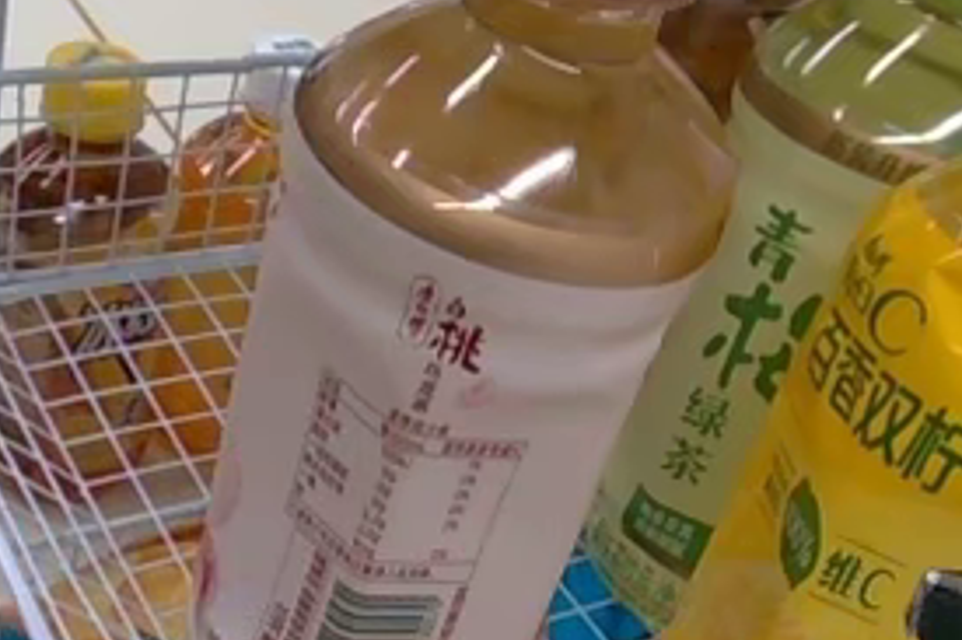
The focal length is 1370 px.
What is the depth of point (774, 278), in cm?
23.0
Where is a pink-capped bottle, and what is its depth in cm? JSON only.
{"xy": [505, 169], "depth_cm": 17.5}
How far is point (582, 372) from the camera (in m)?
0.188
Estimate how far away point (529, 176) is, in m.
0.175
